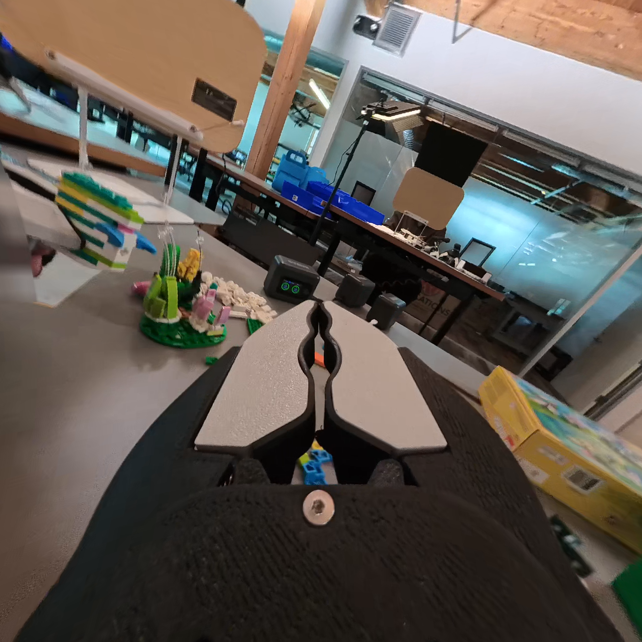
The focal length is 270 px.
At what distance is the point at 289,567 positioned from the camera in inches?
1.68

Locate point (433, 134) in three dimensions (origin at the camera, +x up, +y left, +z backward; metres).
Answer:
(0.917, -0.552, -1.325)

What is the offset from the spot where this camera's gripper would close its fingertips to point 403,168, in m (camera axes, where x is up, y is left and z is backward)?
(1.952, -1.061, -3.307)

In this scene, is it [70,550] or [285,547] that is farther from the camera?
[70,550]

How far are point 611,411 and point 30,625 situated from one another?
486.0 cm

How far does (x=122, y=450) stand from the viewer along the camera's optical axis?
0.154 meters

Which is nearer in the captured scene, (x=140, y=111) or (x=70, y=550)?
(x=70, y=550)

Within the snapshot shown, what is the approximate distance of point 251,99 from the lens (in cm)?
50.1

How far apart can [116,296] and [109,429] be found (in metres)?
0.157

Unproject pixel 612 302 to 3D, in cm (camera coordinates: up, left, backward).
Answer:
(25.9, -399.9, -369.2)

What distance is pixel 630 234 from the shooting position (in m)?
2.884

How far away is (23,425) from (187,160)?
496.8 cm

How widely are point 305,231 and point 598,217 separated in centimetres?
336.2

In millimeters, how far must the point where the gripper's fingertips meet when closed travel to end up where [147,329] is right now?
179

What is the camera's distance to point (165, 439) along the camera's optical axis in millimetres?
66

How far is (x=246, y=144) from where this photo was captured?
3.998 metres

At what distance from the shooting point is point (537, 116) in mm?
2866

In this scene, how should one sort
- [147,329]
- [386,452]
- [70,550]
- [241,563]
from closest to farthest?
[241,563], [386,452], [70,550], [147,329]

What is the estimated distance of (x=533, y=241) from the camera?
3180mm

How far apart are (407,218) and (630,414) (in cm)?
378.2

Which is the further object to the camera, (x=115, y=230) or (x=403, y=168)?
(x=403, y=168)

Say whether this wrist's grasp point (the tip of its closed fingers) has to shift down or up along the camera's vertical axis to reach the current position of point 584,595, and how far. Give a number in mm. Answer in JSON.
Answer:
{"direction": "down", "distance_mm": 52}

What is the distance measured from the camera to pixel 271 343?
9.7 cm

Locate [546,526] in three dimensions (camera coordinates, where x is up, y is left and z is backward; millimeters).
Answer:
(-39, -43, -51)

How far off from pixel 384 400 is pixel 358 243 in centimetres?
173.9

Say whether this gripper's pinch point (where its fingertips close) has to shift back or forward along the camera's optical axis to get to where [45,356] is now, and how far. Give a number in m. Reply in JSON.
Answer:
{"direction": "forward", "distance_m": 0.036}

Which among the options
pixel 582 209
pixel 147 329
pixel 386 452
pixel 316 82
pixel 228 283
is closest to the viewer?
pixel 386 452
